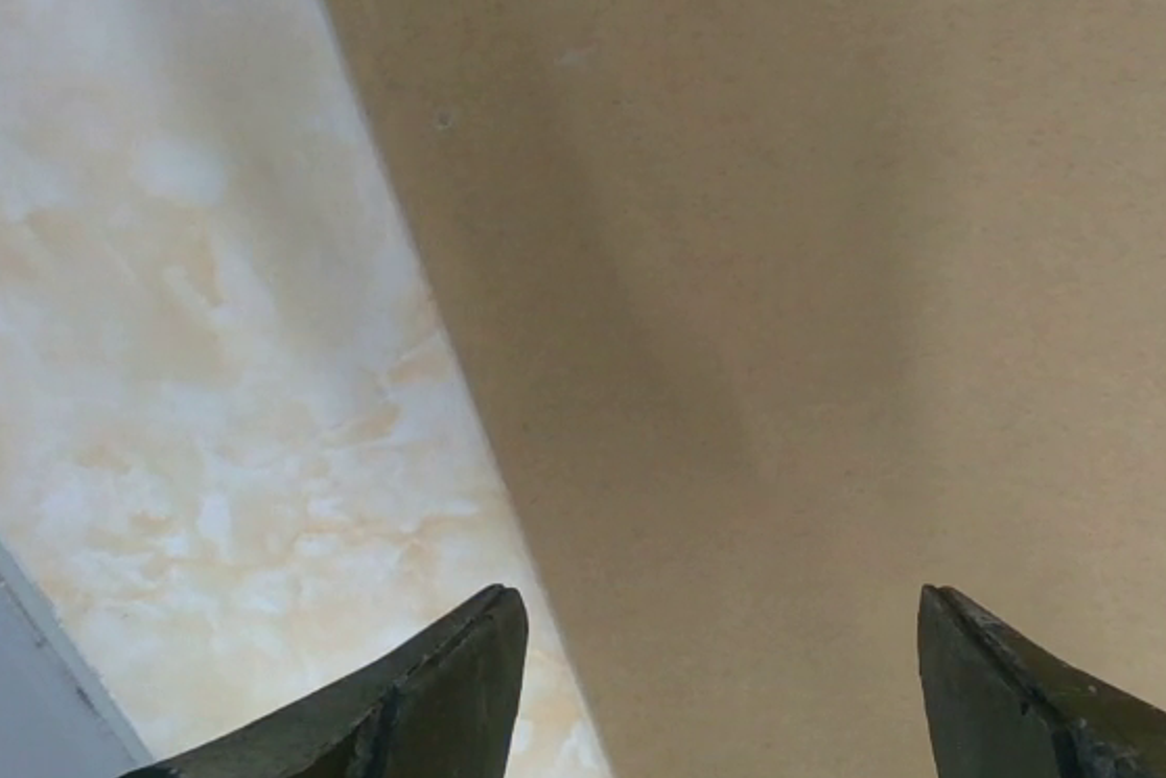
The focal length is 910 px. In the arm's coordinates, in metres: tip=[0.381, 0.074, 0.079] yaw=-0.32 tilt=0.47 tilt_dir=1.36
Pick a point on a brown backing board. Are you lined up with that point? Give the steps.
Brown backing board: pixel (1033, 293)
Where the gripper would land: (733, 468)
Offset right in the picture ≈ 0.061 m
Offset up in the picture ≈ 0.039 m
Picture right, in the arm's axes = (cos(yaw), sin(yaw)) = (cos(-0.32), sin(-0.32)) = (0.949, -0.315)
Picture up, in the arm's axes = (-sin(yaw), cos(yaw)) = (0.315, 0.949)
Move = offset right · picture right + offset up · picture up = 0.061 · (0.949, -0.315) + 0.039 · (0.315, 0.949) = (0.070, 0.018) m
New position = tip + move = (0.381, 0.074) + (0.070, 0.018) = (0.451, 0.092) m
Distance to move = √(0.070² + 0.018²) = 0.072 m
Lined up (within 0.02 m)? 0.072 ≥ 0.02, so no
